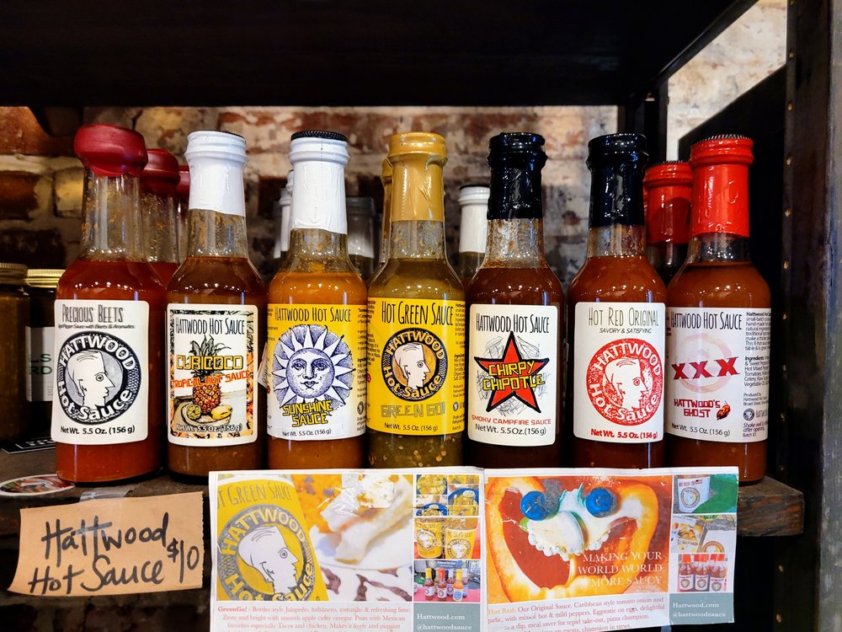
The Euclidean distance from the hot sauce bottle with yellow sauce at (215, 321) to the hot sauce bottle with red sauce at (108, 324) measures 5 cm.
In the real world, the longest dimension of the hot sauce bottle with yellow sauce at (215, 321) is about 17 cm.
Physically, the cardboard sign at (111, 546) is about 9 cm in length.
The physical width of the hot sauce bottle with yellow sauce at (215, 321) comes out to 5 cm.
